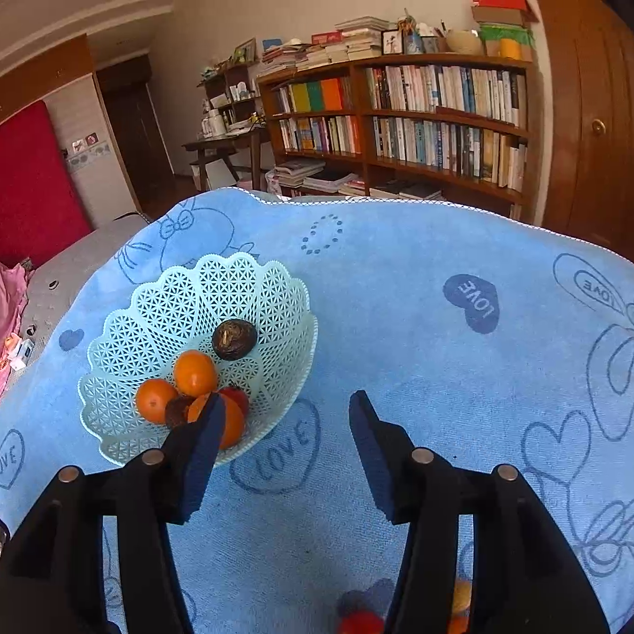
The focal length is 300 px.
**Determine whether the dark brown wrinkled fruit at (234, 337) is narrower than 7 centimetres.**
Yes.

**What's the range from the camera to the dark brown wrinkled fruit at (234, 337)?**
I'd estimate 25.8 centimetres.

